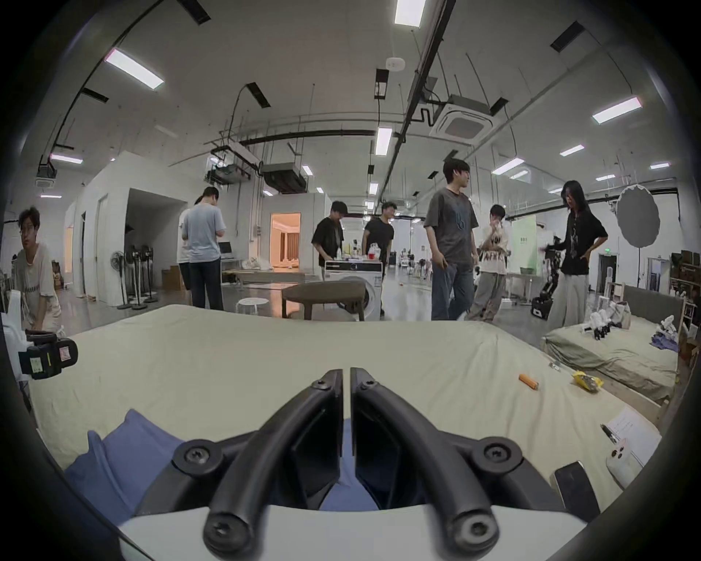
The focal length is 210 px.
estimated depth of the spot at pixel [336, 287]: 1.24 metres
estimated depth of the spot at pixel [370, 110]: 4.75 metres
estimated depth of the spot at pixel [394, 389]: 0.48 metres
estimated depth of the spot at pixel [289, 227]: 7.13 metres
